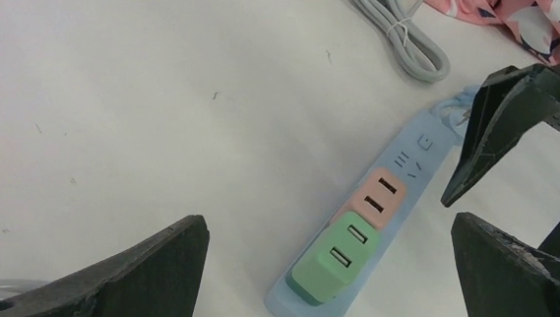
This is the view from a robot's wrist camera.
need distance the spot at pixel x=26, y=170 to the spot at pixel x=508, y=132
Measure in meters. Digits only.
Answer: 0.274
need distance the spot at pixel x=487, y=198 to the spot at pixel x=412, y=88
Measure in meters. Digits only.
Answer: 0.140
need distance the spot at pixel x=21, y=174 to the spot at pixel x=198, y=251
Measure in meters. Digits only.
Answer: 0.177
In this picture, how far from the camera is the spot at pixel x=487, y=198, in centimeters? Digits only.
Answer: 38.5
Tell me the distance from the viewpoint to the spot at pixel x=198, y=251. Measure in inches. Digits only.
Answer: 5.6
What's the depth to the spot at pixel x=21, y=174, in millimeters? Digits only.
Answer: 268
